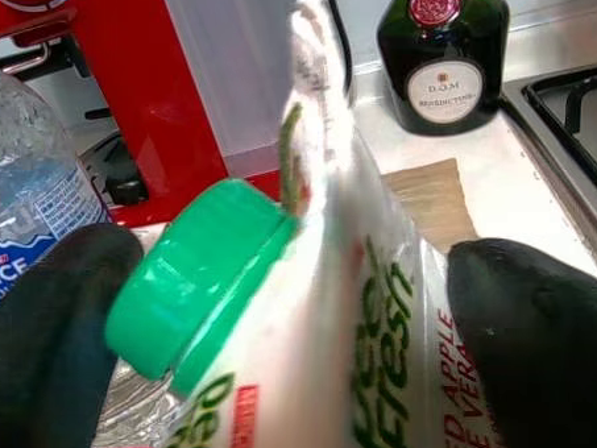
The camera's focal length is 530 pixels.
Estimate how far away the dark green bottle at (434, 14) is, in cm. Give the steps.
True size ≈ 8.5 cm
Edge pixels: (386, 9), (509, 24)
Apparent size = √((509 − 386)² + (24 − 9)²) = 124 px
Depth = focal length × true size ÷ apparent size = 530 × 8.5 ÷ 124 = 36.3 cm
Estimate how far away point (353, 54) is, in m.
0.465
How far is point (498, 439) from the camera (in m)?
0.080
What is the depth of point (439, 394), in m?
0.080
